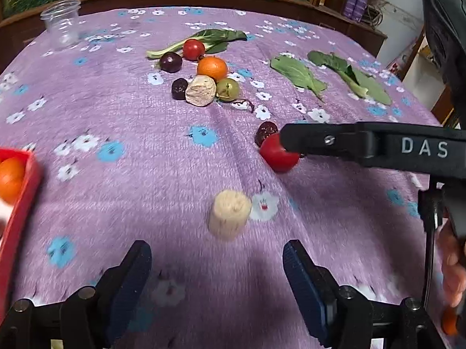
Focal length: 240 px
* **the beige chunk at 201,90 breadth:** 2.9 cm
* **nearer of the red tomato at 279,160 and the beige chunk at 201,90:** the red tomato
